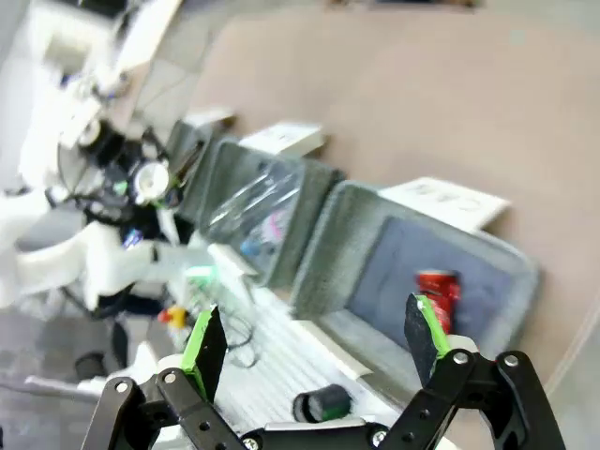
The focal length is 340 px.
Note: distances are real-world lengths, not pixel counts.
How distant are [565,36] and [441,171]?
29.2 centimetres

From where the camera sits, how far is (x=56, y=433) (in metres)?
2.124

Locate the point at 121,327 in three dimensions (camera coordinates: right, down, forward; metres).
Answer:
(-1.712, 0.901, 2.785)

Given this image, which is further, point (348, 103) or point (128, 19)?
point (128, 19)

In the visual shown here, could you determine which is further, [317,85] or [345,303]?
[317,85]

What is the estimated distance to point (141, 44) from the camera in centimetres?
163.2

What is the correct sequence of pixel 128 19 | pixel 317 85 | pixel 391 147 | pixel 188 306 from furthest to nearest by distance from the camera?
pixel 128 19, pixel 188 306, pixel 317 85, pixel 391 147

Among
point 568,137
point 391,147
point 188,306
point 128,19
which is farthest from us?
point 128,19

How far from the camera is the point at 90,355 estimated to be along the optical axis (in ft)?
7.956

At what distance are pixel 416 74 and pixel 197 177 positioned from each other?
0.502 m

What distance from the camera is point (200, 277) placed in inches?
40.01

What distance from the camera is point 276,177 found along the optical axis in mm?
636

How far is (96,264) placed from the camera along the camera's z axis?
813 mm

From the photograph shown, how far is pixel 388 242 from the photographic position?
49.4 cm

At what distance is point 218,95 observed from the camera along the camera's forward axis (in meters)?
0.945

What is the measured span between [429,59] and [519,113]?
0.600ft

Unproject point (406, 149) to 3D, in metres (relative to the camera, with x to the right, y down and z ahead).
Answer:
(0.157, -0.126, 0.497)

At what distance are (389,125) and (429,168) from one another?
0.109 metres

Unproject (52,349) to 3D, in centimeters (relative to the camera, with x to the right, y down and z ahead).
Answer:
(-287.1, 134.2, 294.9)

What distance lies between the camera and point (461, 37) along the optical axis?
1.448 feet

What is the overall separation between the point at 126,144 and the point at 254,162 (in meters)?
0.306

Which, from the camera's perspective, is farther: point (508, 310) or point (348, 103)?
point (348, 103)

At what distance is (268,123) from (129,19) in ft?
13.168
